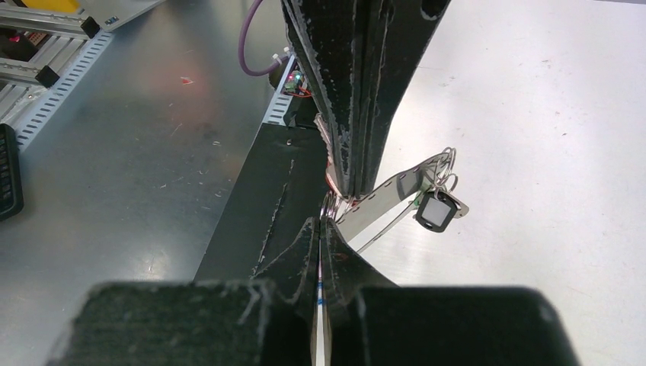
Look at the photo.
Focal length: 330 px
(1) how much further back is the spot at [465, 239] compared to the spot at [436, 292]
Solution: 33.4 centimetres
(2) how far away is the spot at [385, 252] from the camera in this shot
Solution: 36.7 centimetres
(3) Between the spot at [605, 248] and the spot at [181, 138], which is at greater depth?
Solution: the spot at [181, 138]
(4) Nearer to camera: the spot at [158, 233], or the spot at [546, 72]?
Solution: the spot at [158, 233]
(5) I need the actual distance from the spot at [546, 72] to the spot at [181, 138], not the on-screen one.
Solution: 53.3 centimetres
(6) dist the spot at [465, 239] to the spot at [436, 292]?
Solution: 36.8 centimetres
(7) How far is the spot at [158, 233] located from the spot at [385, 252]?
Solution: 27.1 centimetres
